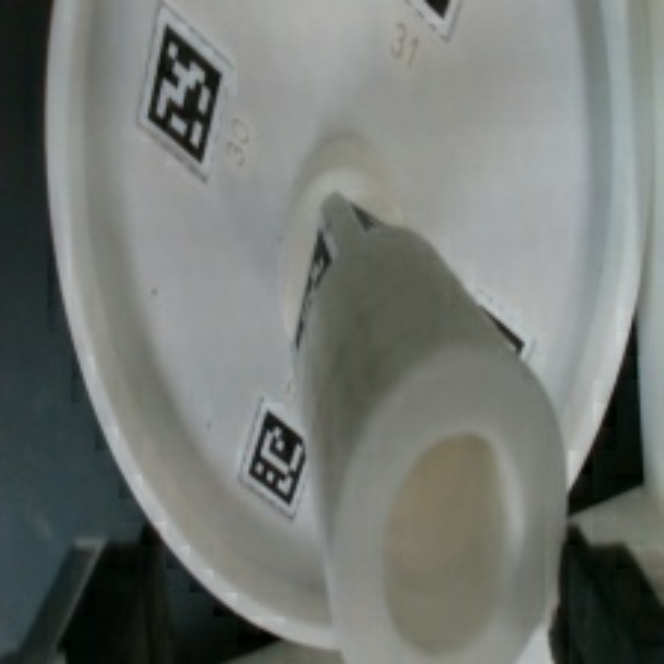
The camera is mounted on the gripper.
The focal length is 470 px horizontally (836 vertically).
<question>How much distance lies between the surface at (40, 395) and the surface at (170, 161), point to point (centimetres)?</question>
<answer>8.8</answer>
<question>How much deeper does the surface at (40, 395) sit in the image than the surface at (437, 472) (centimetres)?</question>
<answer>11.0</answer>
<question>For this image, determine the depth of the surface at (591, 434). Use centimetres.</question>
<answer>17.7</answer>
